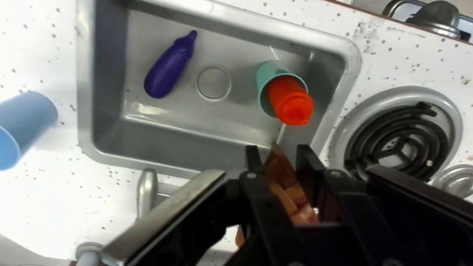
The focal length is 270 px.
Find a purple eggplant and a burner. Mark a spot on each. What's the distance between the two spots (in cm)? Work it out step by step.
Purple eggplant: at (164, 73), depth: about 29.3 cm
Burner: at (403, 137), depth: about 28.1 cm
Difference in the image plane: about 25.9 cm
Depth difference = 29.3 - 28.1 = 1.2 cm
Distance = sqrt(difference in the image plane^2 + depth difference^2) = sqrt(25.9^2 + 1.2^2) = 25.9 cm
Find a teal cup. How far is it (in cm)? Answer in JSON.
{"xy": [271, 69], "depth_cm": 28.4}
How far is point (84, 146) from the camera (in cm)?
28.1
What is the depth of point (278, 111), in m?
0.242
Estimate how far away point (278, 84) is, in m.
0.253
